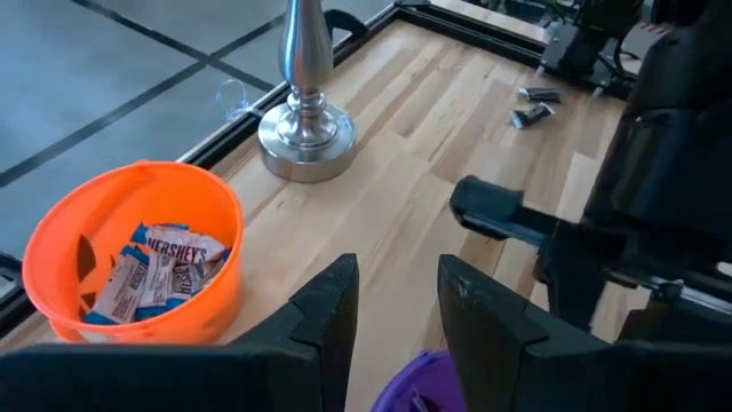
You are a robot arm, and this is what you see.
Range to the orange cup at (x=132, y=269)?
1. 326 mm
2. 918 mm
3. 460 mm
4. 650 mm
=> 1
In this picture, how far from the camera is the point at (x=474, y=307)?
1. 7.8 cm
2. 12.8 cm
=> 1
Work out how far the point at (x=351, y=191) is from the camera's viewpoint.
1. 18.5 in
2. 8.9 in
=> 1
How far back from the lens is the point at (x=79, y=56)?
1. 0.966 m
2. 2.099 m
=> 2
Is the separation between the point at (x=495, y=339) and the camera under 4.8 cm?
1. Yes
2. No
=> 2
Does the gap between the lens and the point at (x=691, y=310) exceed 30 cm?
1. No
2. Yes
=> 1
